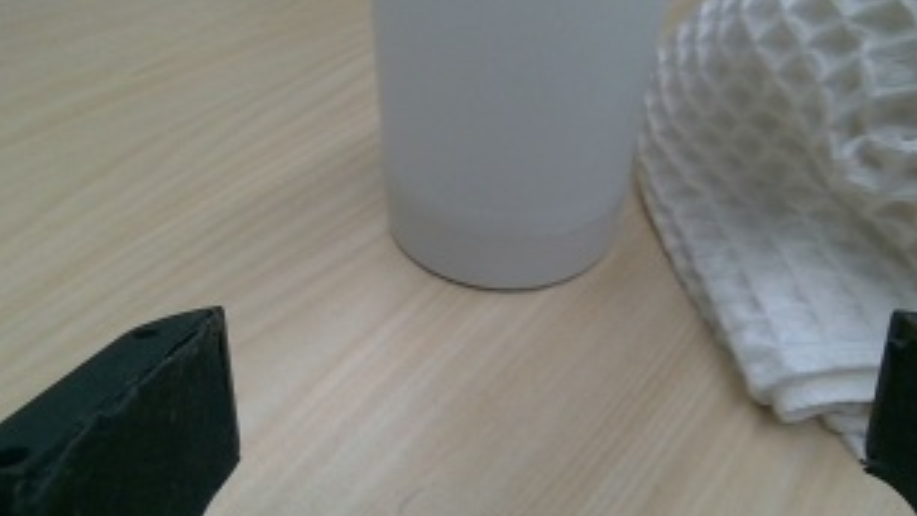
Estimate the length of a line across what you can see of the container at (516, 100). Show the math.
Physical size ≈ 7.6 cm
Opposite edges: (382, 114), (639, 114)
Size in pixels = 639 - 382 = 257 px
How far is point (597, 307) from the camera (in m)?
0.208
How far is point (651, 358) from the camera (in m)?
0.194
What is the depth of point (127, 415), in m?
0.066
